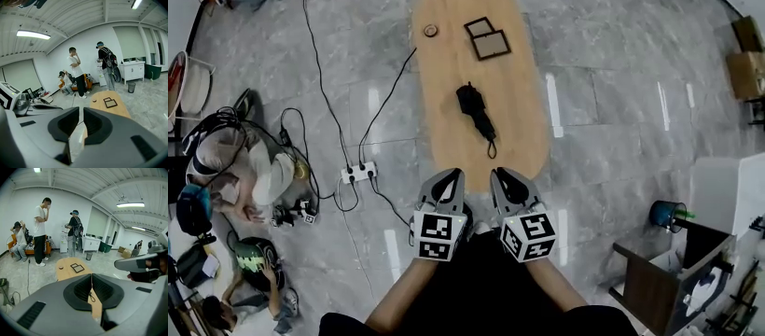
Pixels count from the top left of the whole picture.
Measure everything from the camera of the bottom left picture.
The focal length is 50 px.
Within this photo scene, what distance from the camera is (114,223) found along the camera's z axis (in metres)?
3.340

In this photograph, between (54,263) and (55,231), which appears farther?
(55,231)

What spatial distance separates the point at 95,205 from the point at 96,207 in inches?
5.60

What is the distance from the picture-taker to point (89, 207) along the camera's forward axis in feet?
6.567

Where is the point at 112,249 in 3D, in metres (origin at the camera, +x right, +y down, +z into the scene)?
(2.617, -0.229, 4.170)

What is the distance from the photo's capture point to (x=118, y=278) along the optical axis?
3.717ft

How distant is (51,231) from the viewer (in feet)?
5.907

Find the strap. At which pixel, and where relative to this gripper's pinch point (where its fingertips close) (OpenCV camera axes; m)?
(91,297), offset (0.034, 0.407, 0.289)

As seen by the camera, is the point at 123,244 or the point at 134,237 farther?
the point at 123,244

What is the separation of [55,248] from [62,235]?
74.1 centimetres

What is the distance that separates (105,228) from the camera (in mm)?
3126

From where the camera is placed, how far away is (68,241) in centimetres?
148.9

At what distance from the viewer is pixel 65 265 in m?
0.784

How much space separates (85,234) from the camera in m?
2.553

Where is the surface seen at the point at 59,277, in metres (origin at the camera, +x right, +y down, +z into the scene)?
(-0.312, 0.311, 0.566)

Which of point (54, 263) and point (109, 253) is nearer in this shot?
point (54, 263)

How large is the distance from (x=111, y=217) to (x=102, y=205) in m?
1.278

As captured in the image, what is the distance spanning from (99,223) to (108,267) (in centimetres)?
264.8
